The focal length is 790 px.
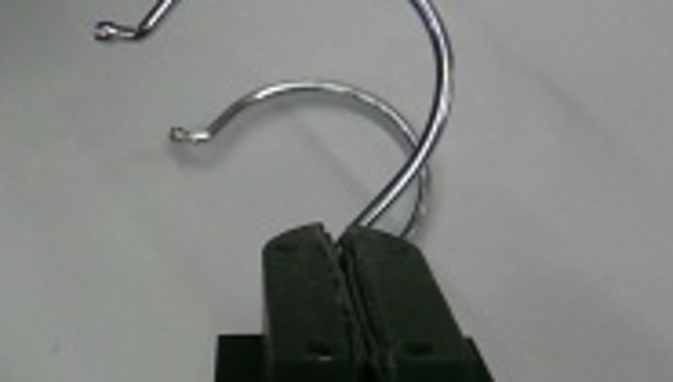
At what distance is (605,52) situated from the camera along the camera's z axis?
0.169 m

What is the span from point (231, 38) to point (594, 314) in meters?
0.096

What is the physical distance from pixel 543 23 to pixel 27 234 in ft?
0.384

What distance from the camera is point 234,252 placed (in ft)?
0.504

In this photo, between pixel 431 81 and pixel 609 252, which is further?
pixel 431 81

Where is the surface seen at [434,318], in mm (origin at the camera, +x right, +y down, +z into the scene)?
(10, 14, 85)

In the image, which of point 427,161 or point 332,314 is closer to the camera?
point 332,314

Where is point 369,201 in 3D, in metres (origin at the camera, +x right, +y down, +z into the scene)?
(0.006, 0.002, 0.157)

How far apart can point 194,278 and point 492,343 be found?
5.7 cm

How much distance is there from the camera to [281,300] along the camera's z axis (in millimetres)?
89

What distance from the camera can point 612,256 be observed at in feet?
0.487

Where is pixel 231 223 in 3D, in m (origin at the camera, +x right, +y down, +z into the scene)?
(-0.021, 0.007, 0.157)

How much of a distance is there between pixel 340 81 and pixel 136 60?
0.047 metres

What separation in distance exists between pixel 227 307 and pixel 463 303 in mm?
44

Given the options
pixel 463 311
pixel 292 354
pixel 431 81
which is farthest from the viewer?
pixel 431 81

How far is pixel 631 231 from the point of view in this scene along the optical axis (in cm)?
15.0

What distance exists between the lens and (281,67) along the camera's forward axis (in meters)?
0.174

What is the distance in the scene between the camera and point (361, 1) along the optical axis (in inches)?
7.12

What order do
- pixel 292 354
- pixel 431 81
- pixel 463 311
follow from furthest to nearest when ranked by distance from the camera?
pixel 431 81 → pixel 463 311 → pixel 292 354

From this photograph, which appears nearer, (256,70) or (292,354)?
(292,354)

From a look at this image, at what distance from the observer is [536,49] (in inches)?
6.74

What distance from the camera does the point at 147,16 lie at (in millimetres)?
178
